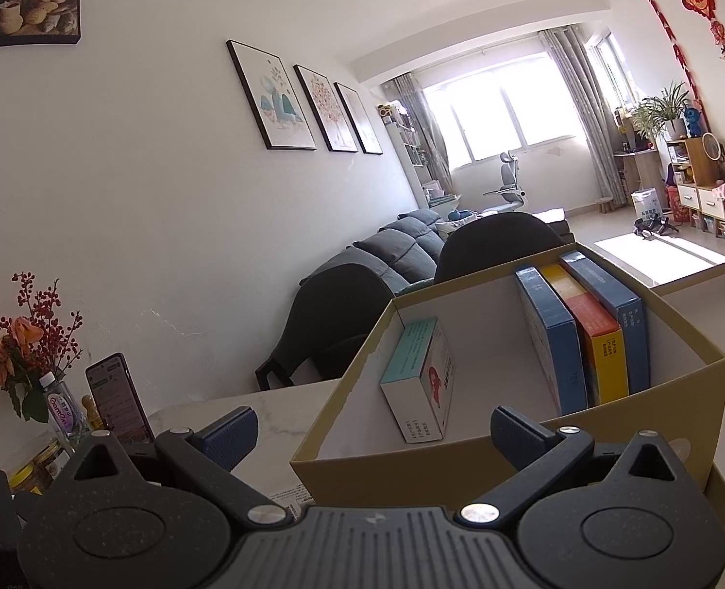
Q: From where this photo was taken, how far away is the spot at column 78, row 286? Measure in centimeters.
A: approx. 67.6 cm
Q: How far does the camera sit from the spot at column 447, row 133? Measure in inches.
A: approx. 172.5 in
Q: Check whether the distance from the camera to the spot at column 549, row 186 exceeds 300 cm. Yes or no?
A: yes
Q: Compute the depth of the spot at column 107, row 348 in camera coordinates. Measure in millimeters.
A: approx. 713 mm
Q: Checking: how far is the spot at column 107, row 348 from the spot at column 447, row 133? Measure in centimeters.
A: approx. 463.8 cm
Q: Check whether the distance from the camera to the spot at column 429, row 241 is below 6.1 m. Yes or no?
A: yes
